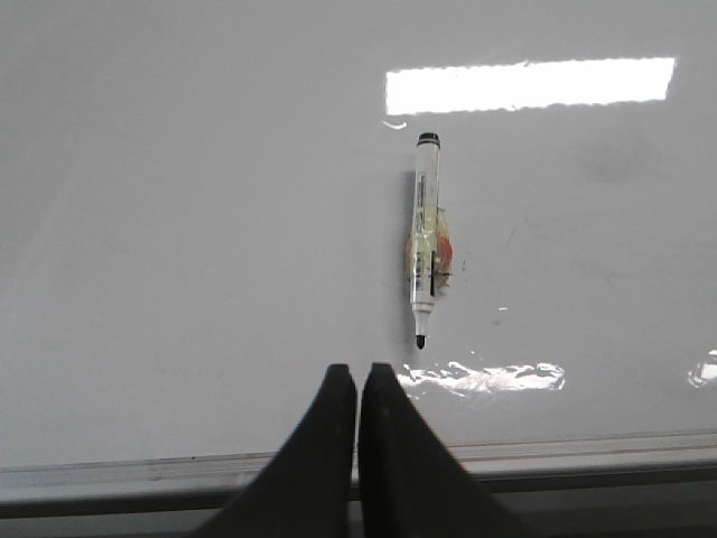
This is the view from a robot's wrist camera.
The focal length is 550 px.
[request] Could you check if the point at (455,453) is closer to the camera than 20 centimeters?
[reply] nope
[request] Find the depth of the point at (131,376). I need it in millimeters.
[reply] Estimated at 329 millimeters.
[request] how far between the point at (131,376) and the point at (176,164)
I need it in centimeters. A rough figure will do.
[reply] I'd say 14 centimeters.
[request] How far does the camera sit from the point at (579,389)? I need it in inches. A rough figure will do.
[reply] Somewhere near 13 inches.
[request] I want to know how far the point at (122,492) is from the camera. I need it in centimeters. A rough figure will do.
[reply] Estimated at 31 centimeters.
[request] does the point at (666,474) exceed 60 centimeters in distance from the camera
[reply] nope
